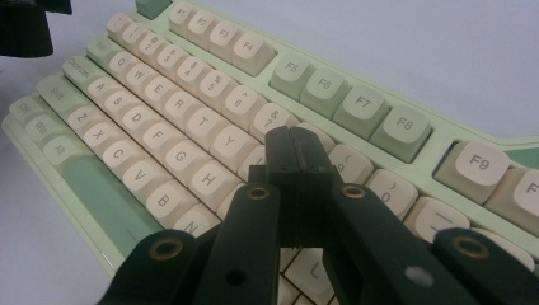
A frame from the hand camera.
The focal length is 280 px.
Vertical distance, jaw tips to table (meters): 0.03
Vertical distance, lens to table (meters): 0.14
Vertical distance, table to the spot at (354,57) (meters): 0.00
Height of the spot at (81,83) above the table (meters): 0.03
